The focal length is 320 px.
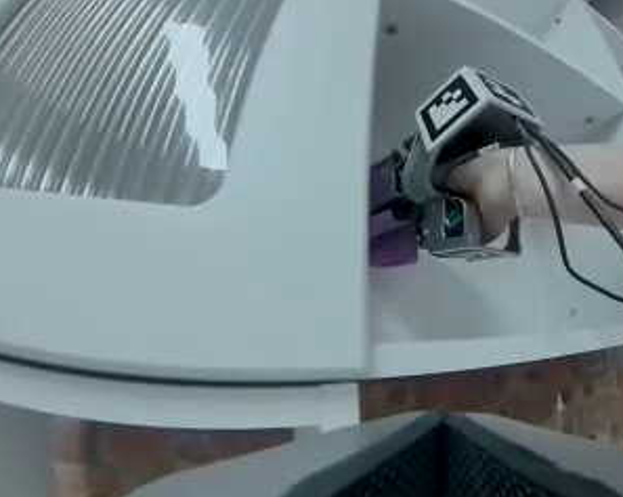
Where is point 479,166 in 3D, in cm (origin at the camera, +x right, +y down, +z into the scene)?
(12.7, -6.7, 22.1)

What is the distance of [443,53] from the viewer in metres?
0.297

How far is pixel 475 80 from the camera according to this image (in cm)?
21.2

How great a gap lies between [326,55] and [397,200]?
0.558 ft

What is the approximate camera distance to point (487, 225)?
225 mm

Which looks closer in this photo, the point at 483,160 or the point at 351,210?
the point at 351,210

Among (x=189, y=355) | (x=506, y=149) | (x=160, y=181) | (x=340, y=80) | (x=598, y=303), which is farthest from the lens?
(x=598, y=303)

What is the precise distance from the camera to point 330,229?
0.424 ft

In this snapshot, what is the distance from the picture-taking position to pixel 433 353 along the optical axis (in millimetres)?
137

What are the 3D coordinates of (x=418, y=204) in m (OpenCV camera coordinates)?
(0.097, -0.042, 0.284)

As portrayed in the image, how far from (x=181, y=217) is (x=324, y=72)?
3.84 inches

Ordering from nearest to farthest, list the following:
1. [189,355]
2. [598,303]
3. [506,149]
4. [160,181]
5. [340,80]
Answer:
1. [189,355]
2. [160,181]
3. [340,80]
4. [506,149]
5. [598,303]

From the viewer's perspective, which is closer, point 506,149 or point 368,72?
point 368,72

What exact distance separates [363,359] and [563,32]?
2.299 feet

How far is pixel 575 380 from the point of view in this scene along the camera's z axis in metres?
0.461

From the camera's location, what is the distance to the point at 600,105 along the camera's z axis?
286 mm

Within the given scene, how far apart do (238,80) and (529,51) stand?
0.317m

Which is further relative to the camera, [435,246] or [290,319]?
[435,246]

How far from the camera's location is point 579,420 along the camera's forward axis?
0.434m

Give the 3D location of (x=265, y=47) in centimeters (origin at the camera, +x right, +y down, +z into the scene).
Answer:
(-3.0, -10.2, 15.9)

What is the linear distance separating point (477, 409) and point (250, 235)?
488 millimetres

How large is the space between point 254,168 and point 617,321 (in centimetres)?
46.4

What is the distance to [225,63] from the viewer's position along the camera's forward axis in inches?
6.11
